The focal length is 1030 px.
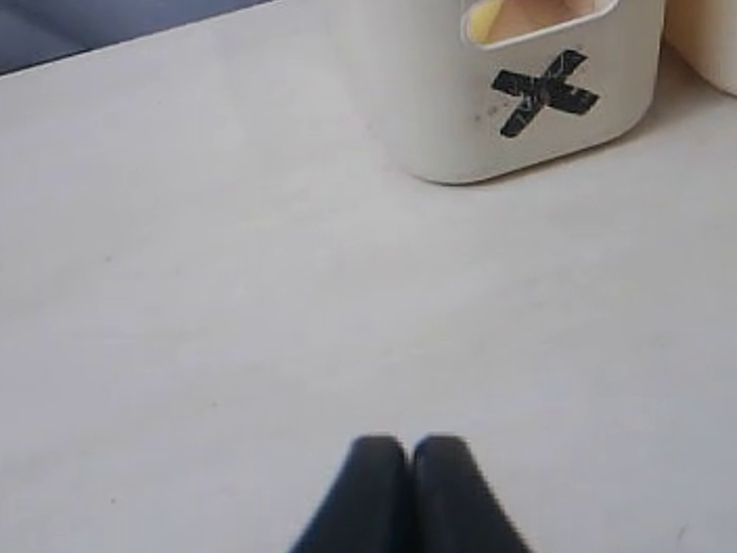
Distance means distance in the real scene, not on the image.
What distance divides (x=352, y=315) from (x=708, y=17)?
0.248 meters

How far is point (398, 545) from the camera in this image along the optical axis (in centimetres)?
9.3

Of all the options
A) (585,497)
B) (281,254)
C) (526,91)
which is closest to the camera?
(585,497)

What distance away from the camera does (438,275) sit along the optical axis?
513 millimetres

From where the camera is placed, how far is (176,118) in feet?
2.105

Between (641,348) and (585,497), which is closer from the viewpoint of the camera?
(585,497)

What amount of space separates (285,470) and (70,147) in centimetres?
29.0

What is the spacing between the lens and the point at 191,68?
67.7 cm

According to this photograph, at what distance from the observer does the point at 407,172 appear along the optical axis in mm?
569

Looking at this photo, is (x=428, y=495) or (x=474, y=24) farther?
(x=474, y=24)

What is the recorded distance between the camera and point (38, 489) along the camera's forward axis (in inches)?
18.41

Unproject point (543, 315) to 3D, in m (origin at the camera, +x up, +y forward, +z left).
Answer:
(-0.018, 0.485, -0.083)

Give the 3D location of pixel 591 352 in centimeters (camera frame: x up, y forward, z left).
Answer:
(-3.5, 46.5, -10.1)

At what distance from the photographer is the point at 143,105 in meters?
0.656

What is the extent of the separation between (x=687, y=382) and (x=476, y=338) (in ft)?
0.316

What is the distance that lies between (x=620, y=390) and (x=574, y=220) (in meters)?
0.108

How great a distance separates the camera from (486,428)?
0.448 meters

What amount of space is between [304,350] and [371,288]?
4.8 centimetres

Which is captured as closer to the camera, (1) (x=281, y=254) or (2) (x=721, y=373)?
(2) (x=721, y=373)

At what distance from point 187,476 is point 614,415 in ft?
0.613

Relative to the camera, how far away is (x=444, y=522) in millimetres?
95

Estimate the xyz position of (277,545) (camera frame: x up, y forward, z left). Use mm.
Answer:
(-109, 428, 37)

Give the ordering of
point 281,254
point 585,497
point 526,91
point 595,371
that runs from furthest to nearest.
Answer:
1. point 281,254
2. point 526,91
3. point 595,371
4. point 585,497
